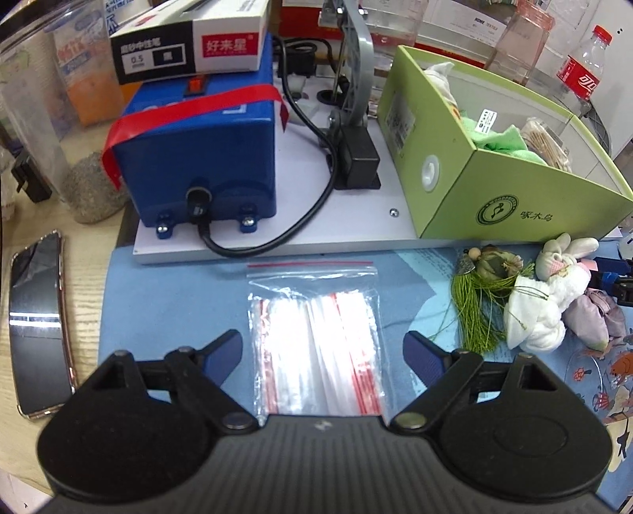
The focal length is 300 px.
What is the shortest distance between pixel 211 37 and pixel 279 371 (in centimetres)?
20.9

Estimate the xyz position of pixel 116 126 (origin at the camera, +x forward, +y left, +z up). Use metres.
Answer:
(0.121, 0.117, 0.076)

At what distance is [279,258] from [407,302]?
96 mm

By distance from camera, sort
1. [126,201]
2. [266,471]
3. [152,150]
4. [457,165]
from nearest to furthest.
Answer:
[266,471], [152,150], [457,165], [126,201]

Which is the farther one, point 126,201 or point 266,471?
point 126,201

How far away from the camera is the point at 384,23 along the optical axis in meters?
0.207

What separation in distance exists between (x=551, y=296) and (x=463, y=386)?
0.566ft

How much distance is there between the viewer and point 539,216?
0.649ft

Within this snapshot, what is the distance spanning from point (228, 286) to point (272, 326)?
4.1 centimetres

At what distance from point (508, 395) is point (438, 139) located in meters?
0.163

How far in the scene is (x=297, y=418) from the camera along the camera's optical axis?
61 millimetres

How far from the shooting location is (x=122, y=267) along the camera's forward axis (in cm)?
18.3

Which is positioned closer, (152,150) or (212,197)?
(152,150)

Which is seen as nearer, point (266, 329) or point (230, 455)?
point (230, 455)

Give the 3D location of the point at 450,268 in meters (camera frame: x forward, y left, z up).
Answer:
(0.223, -0.100, -0.004)

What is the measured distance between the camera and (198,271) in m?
0.192

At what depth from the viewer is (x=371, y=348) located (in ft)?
0.604

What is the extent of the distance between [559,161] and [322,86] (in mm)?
283

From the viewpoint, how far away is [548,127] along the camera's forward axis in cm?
24.3

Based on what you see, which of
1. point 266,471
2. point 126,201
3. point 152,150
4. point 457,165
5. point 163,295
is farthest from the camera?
point 126,201

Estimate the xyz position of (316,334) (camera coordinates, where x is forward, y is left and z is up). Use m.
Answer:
(0.184, 0.006, -0.045)

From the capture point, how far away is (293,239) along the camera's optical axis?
0.199 m

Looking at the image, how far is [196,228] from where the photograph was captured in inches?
7.47
